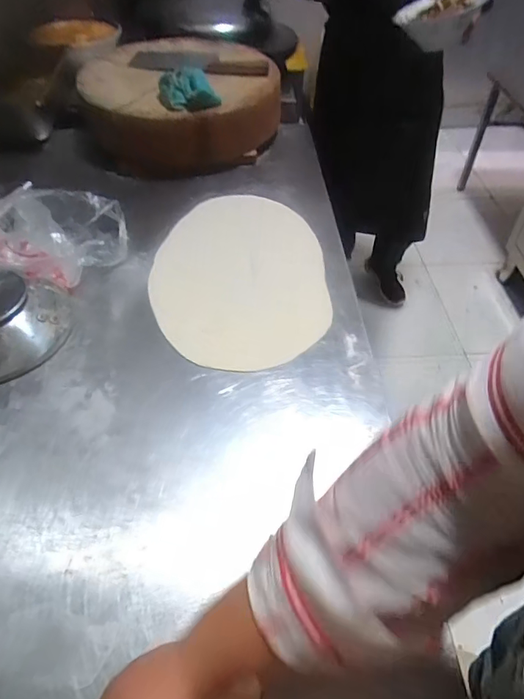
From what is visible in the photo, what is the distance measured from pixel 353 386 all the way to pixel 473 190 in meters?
2.12

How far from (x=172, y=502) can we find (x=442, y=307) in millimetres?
1467

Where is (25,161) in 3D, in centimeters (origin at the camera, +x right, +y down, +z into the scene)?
(-43.6, -34.5, 84.7)

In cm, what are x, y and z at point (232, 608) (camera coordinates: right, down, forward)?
(-2.0, 17.8, 31.7)

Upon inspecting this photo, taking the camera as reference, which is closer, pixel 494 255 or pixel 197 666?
pixel 197 666

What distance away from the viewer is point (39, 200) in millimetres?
749

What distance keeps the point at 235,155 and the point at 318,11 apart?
2.310 ft

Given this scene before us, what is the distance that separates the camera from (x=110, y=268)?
0.70 meters

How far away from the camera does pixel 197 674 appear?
11.60 inches

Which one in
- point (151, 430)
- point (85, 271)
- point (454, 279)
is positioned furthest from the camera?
point (454, 279)

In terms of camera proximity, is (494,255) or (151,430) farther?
(494,255)

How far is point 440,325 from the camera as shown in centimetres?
163.4

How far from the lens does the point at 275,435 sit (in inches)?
20.98

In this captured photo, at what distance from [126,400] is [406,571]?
1.313ft

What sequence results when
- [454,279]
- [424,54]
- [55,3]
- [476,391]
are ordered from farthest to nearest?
[454,279] → [55,3] → [424,54] → [476,391]

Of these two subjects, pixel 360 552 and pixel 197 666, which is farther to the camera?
pixel 197 666

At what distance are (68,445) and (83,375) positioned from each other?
9.7cm

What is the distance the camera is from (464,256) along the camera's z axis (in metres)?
1.91

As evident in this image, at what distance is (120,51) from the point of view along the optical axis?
3.414 feet

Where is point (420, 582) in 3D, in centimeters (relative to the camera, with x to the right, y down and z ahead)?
(8.4, 12.3, 24.4)

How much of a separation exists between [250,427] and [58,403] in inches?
9.23

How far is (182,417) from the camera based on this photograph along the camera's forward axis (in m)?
0.55

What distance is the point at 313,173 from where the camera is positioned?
3.075ft
